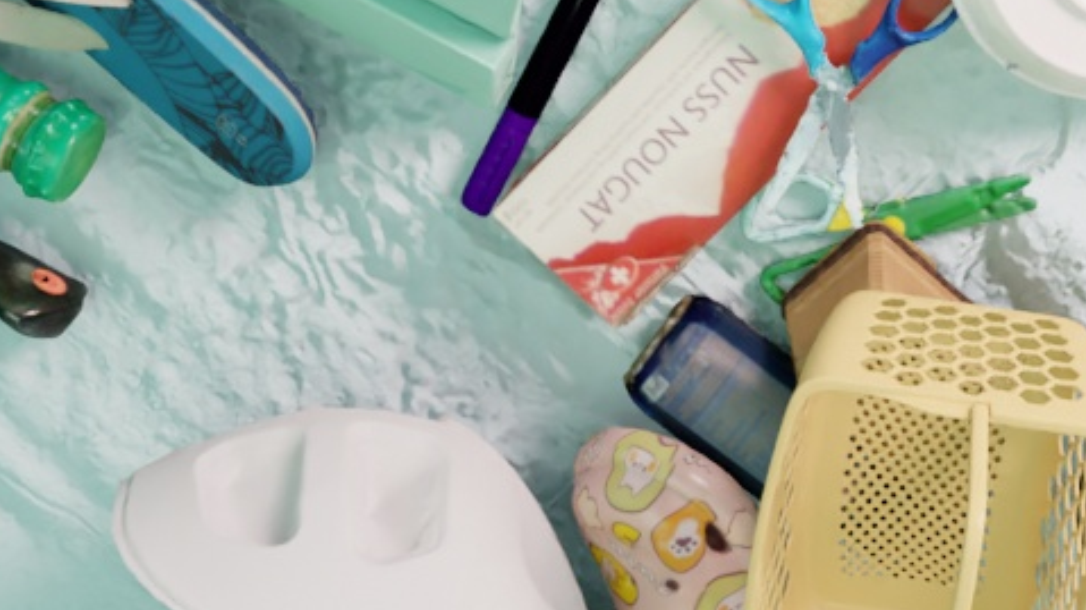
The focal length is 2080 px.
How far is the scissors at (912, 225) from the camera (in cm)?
86.0
